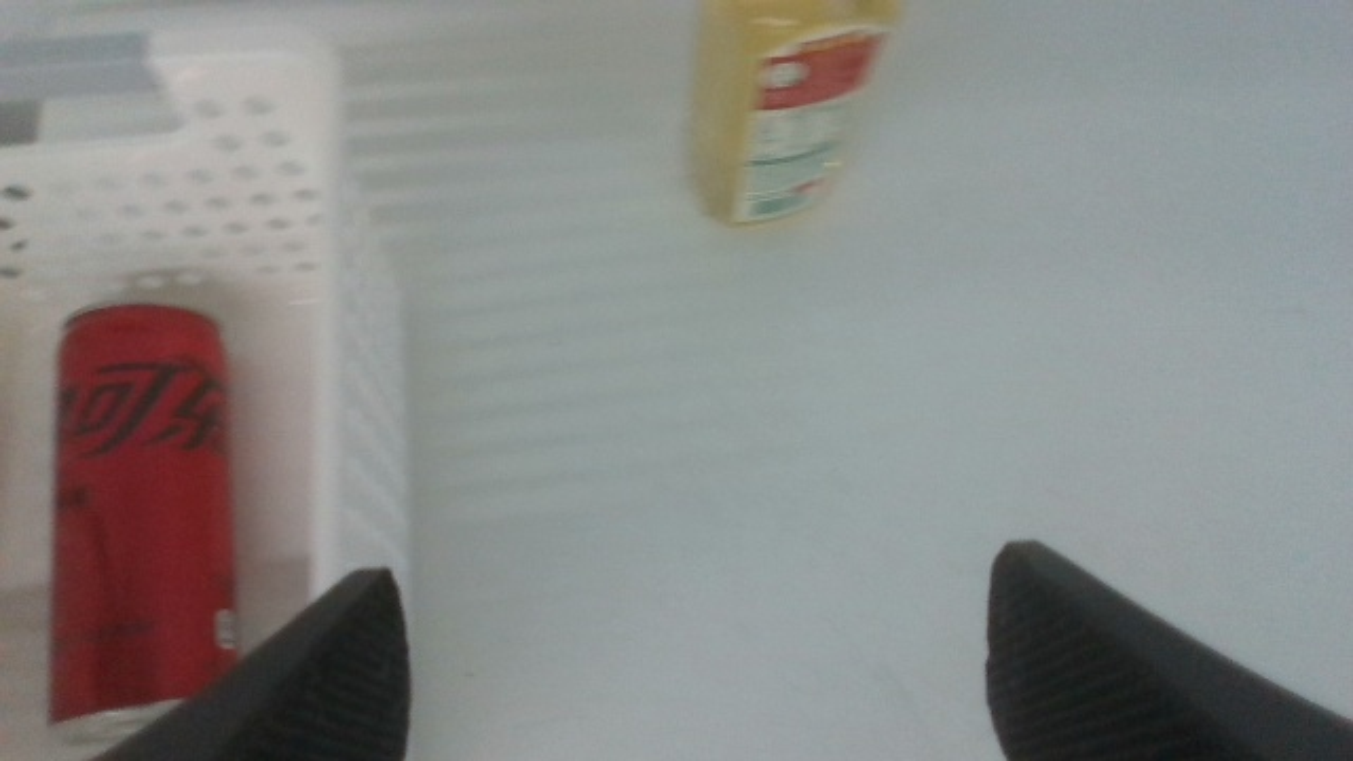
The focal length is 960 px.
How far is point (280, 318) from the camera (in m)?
0.40
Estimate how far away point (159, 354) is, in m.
0.33
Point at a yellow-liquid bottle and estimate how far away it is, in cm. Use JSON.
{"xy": [793, 106], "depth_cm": 34.4}
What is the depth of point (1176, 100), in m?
0.47
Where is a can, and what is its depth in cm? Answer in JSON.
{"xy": [138, 508], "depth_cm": 30.4}
